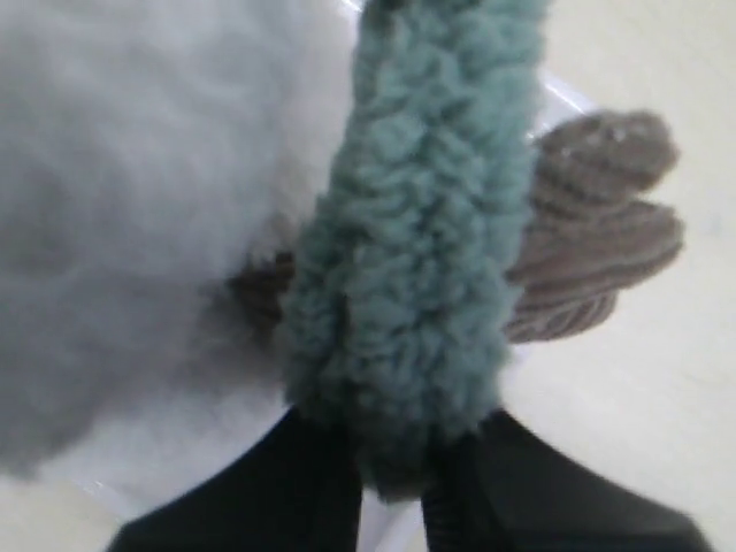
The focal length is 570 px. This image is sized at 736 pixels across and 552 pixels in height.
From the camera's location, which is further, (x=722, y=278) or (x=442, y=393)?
(x=722, y=278)

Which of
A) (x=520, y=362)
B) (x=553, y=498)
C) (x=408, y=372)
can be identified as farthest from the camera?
(x=520, y=362)

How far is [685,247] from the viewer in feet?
0.69

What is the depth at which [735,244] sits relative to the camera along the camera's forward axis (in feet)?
0.69

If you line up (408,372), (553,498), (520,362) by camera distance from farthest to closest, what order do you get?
(520,362)
(408,372)
(553,498)

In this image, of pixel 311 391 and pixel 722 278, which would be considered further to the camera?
pixel 722 278

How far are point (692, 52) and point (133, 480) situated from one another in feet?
0.82

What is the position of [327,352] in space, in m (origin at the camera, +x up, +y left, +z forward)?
(-0.016, 0.006, 0.091)

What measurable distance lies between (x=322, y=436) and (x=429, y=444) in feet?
0.06

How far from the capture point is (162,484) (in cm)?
18.4

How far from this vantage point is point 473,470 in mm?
69

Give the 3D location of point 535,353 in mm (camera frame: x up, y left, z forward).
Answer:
(-36, -60, 203)

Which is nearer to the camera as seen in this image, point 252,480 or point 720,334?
point 252,480

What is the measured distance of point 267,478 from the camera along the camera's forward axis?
68 millimetres

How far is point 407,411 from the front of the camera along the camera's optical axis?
0.270 ft

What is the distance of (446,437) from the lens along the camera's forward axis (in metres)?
0.08

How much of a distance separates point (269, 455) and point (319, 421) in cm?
1.2

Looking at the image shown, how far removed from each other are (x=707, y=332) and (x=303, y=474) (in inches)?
7.55

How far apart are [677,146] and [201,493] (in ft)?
0.69

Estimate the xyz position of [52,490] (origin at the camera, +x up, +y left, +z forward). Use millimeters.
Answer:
(-77, 102, 186)

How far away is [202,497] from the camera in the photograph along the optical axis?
0.211 ft

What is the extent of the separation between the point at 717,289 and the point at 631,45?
96mm

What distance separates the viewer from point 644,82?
214mm
